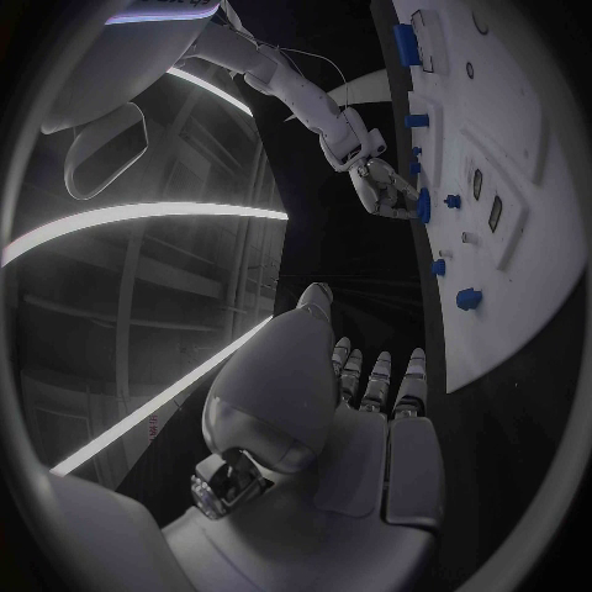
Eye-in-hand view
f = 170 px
- the spot at pixel (191, 254) depth estimate: 2.01 meters.
- the spot at pixel (421, 151) depth estimate: 0.20 meters.
- the spot at pixel (398, 366) depth estimate: 0.72 meters.
- the spot at pixel (217, 265) depth estimate: 2.40 meters.
- the spot at pixel (153, 270) depth estimate: 1.47 meters.
- the spot at pixel (342, 289) depth estimate: 1.09 meters.
- camera range to the spot at pixel (154, 364): 1.71 meters.
